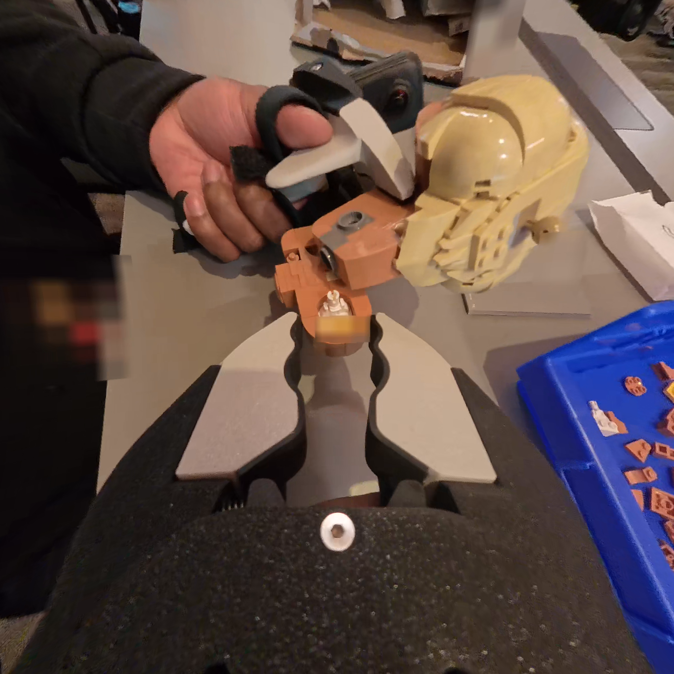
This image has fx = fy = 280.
The estimated depth of the spot at (673,73) from the camera is 2.659 meters.
The camera sees the smooth grey table at (189,328) at a depth of 0.203 meters.
The range from the camera to the spot at (663,462) is 0.214 meters.
In camera coordinates, the rounded brown brick assembly at (308,298) has a depth of 0.129 meters.
Comparing the spot at (127,236) and the spot at (567,499), the smaller distance from the camera belongs to the spot at (567,499).
The distance separating the spot at (127,236) and the smooth grey table at (189,328) is roughly 0.096 meters.
